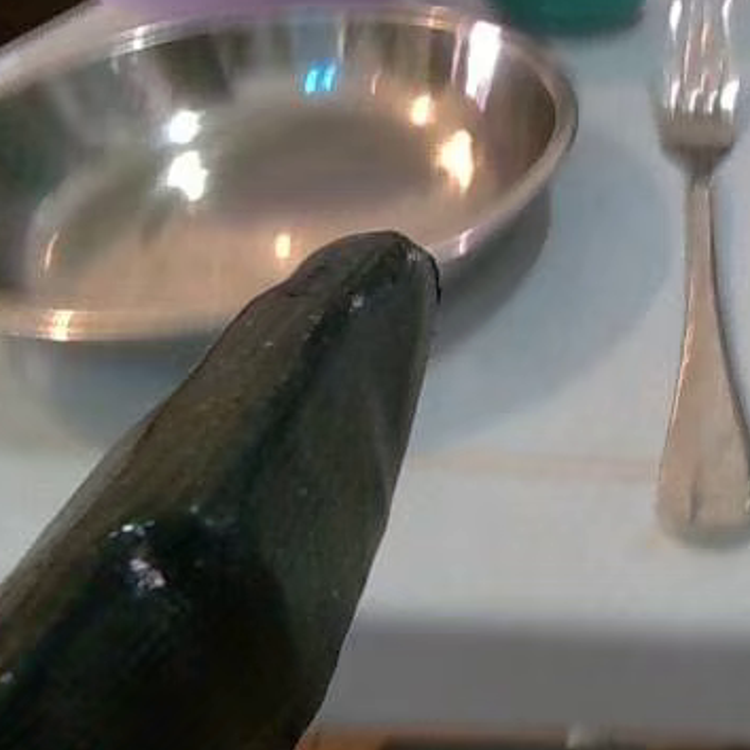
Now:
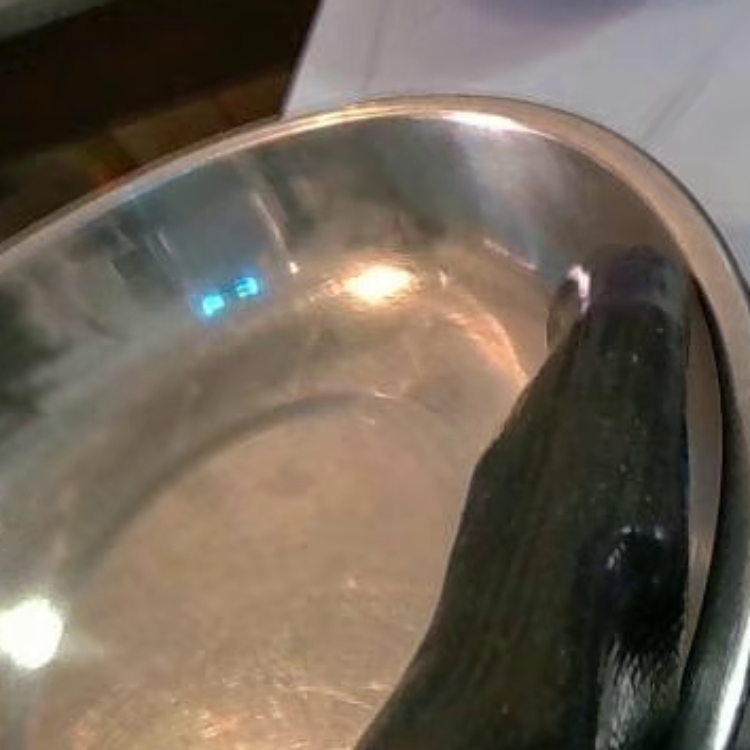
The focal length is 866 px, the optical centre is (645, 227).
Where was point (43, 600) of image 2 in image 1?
out of view
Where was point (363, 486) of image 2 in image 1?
out of view
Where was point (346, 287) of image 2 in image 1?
out of view
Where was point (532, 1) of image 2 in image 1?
hidden
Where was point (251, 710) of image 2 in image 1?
out of view
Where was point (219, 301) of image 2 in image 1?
out of view
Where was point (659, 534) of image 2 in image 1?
on the gripper
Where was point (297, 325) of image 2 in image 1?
out of view
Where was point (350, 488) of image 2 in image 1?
out of view
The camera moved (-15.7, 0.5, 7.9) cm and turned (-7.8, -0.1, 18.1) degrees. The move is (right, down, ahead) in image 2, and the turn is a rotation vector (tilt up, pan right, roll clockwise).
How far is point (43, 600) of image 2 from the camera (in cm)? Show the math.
Match in image 1: out of view, so can't triangulate
Estimated depth ≈ 14.8 cm
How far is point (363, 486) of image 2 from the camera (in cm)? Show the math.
Match in image 1: out of view, so can't triangulate
Estimated depth ≈ 14.2 cm
